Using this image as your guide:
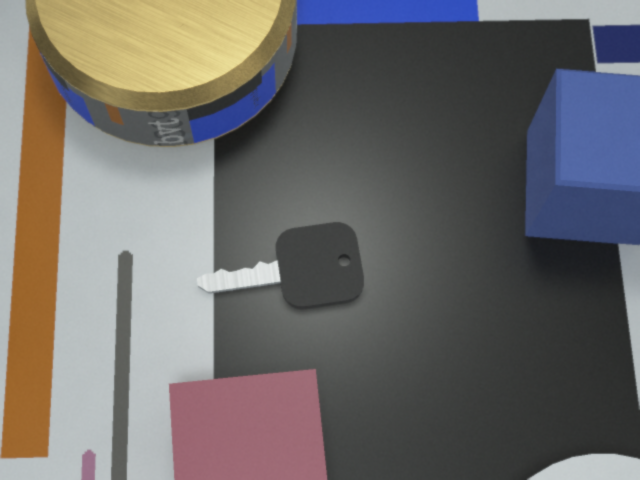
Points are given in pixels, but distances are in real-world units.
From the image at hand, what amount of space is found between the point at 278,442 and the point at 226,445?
0.01 metres

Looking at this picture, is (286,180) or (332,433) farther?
(286,180)

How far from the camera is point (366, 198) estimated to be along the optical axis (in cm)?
34.8

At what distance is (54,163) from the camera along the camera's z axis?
351mm

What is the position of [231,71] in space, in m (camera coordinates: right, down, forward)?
(-0.027, -0.051, 0.324)

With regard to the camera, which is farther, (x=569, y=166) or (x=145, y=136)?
(x=145, y=136)

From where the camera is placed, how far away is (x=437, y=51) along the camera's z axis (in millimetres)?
366

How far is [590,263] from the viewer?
0.34 metres

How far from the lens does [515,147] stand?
1.165ft

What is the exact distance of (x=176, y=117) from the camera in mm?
329

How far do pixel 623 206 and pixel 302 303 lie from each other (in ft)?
0.33

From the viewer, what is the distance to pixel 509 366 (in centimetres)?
33.1

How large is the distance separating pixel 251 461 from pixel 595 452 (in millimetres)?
106

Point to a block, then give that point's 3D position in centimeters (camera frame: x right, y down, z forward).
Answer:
(585,159), at (7.5, -2.3, 30.4)

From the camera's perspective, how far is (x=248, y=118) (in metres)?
0.35

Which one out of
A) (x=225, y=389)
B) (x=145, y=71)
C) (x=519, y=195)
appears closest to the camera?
(x=225, y=389)

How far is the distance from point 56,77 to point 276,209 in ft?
0.26

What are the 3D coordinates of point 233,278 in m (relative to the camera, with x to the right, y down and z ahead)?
(-0.027, 0.012, 0.336)
